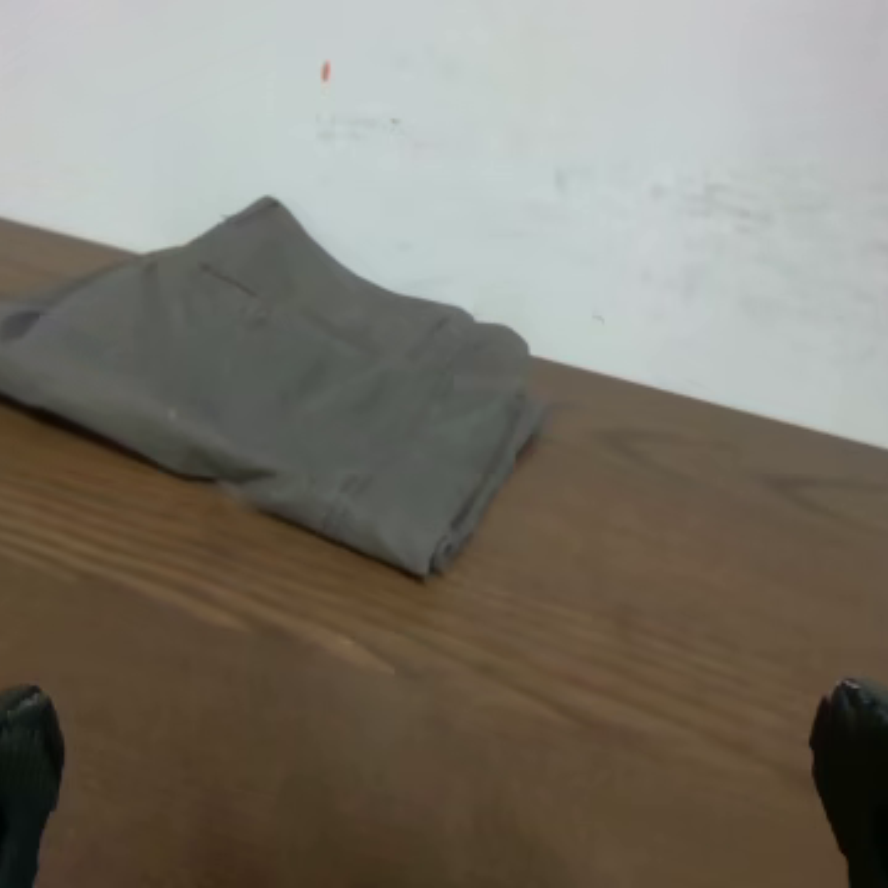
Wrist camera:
Taken left-right from the claw, the cloth at (304, 386) is located 7 cm to the left.
Along the tool axis, the cloth at (304, 386) sits beyond the tool tip by 34 cm.
